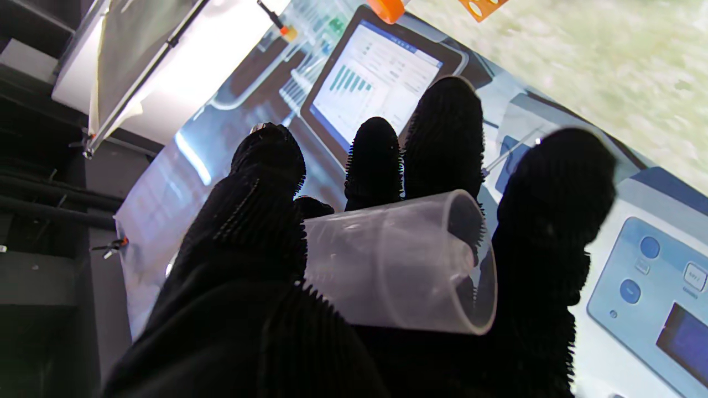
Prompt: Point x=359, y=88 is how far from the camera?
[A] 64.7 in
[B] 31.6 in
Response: [B]

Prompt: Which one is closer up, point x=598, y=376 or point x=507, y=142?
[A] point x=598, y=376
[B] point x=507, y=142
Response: [A]

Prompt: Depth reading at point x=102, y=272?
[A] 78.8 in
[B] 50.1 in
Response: [A]

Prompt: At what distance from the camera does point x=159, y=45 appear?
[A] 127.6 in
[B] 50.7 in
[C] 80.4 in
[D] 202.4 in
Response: [B]

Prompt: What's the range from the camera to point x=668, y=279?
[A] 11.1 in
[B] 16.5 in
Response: [B]

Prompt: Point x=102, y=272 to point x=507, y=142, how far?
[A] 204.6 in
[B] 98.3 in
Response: [B]

